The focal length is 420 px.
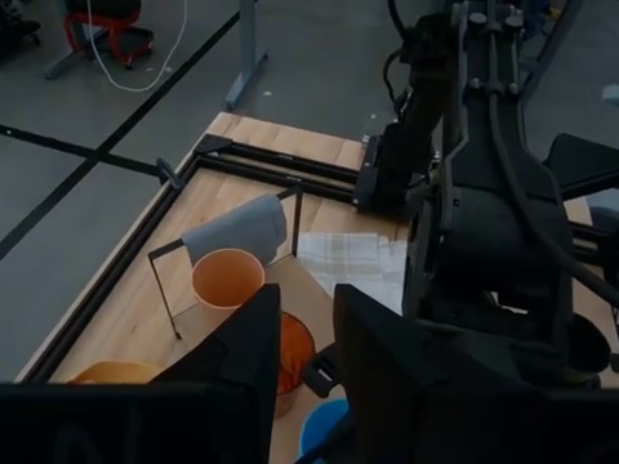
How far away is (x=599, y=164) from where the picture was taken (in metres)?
1.470

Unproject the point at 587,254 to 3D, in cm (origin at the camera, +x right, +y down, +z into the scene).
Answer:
(46.0, 3.8, 72.7)

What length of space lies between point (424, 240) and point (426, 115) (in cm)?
34.8

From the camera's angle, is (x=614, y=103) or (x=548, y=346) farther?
(x=614, y=103)

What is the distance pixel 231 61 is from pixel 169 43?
538mm

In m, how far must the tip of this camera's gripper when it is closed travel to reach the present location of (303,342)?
0.322

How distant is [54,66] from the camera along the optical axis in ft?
8.535

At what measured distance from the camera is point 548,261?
21.5 cm

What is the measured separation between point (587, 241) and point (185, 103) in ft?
7.572

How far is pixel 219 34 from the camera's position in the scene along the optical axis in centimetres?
317.0

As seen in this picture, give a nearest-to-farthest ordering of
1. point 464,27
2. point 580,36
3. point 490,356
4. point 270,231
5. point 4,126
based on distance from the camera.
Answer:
1. point 490,356
2. point 464,27
3. point 270,231
4. point 4,126
5. point 580,36

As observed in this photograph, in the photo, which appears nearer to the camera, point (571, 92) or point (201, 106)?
point (201, 106)

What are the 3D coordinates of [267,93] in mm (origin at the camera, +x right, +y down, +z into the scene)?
(-272, -885, 2660)

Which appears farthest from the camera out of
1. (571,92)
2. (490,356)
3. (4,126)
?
(571,92)

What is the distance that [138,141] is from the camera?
2237 millimetres

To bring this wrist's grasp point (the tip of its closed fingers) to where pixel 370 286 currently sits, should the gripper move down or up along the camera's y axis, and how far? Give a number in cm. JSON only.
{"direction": "down", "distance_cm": 6.1}

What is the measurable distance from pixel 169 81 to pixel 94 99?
48.5 cm

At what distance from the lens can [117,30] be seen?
2.721 metres

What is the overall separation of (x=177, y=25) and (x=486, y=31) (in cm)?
346.7

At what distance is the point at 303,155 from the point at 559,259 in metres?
0.678

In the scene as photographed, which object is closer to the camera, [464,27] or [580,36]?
[464,27]

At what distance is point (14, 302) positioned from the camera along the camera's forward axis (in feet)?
4.947

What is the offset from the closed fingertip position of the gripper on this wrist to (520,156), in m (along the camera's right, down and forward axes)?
(0.118, -0.063, 0.137)

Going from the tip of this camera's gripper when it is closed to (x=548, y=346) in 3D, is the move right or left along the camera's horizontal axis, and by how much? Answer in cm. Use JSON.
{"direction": "right", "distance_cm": 11.6}

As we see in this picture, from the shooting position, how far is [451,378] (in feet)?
0.206

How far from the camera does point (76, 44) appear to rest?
9.059ft

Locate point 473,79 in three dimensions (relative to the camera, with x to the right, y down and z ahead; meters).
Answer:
(0.108, -0.101, 0.286)
